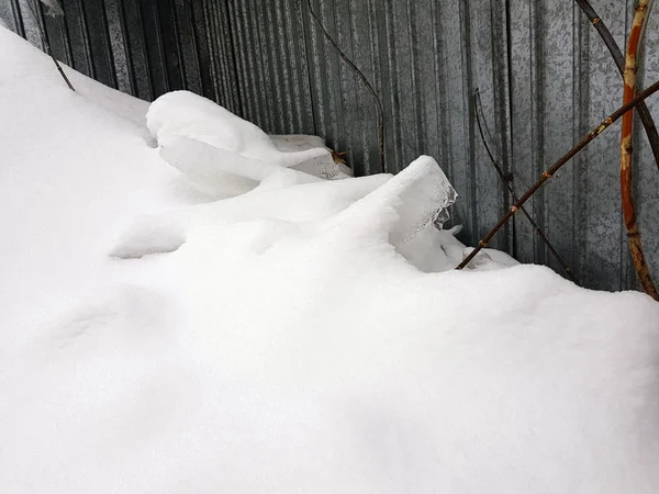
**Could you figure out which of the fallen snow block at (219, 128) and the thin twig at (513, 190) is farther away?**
fallen snow block

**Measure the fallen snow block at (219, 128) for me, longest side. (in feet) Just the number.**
1.6

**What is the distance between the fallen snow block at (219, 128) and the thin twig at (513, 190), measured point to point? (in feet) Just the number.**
2.7

